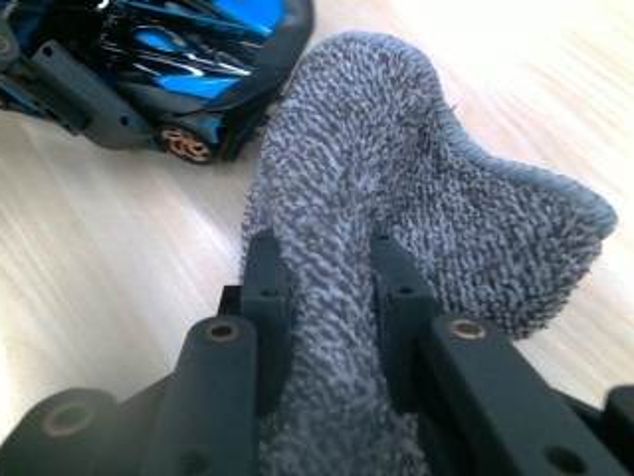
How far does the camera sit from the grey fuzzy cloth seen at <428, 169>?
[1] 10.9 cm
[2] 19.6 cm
[1]
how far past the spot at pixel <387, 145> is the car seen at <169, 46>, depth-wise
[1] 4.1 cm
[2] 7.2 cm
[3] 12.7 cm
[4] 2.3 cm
[1]
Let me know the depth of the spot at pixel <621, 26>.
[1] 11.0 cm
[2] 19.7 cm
[2]
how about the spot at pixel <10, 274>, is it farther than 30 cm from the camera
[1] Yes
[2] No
[2]
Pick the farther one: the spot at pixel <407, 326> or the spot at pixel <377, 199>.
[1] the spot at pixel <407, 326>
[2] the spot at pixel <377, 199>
[2]
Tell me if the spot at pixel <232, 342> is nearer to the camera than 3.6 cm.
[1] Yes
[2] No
[2]
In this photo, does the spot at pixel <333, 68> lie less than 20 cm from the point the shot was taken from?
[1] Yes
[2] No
[1]
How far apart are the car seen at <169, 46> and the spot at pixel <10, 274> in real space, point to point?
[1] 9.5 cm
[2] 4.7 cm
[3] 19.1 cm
[1]
